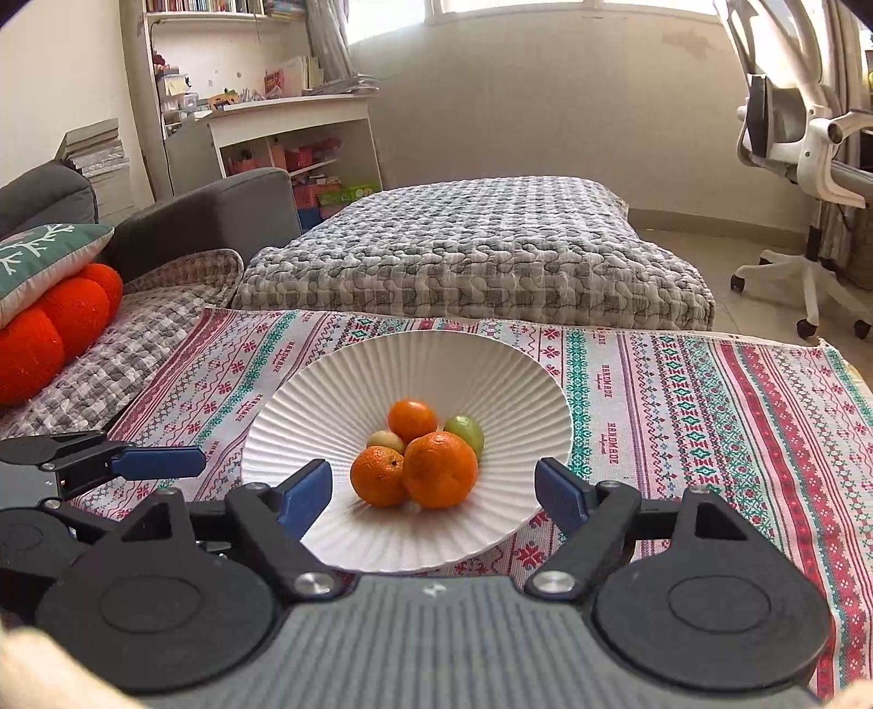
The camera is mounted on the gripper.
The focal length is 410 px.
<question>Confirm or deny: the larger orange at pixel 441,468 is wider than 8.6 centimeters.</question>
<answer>No</answer>
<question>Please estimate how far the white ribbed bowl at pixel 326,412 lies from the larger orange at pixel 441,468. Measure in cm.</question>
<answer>Approx. 12 centimeters</answer>
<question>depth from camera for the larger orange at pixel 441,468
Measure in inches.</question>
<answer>Approx. 8 inches</answer>
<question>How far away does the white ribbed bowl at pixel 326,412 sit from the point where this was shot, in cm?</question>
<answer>Approx. 29 centimeters</answer>
